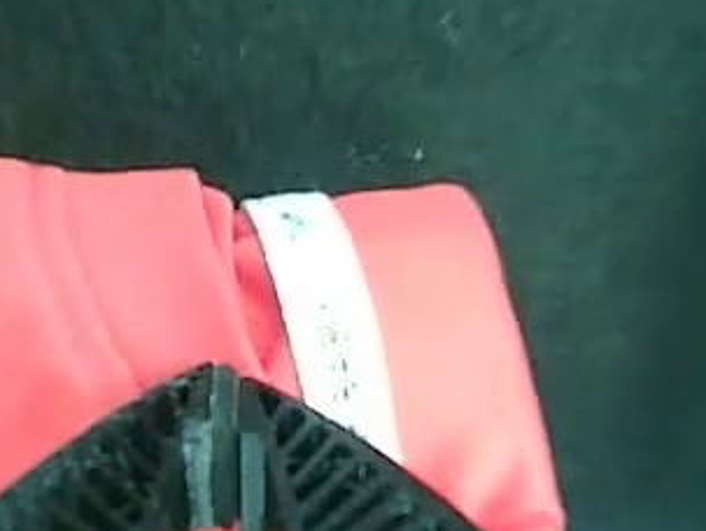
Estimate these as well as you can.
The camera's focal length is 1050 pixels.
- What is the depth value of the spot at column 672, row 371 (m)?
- 0.164 meters
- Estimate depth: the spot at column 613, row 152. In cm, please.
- 15.9 centimeters
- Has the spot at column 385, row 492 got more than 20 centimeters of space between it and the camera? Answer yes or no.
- No
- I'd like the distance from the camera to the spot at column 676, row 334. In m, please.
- 0.163 meters
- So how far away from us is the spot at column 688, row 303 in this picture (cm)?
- 16.3 centimeters
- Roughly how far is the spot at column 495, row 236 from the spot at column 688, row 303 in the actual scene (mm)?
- 32 millimeters
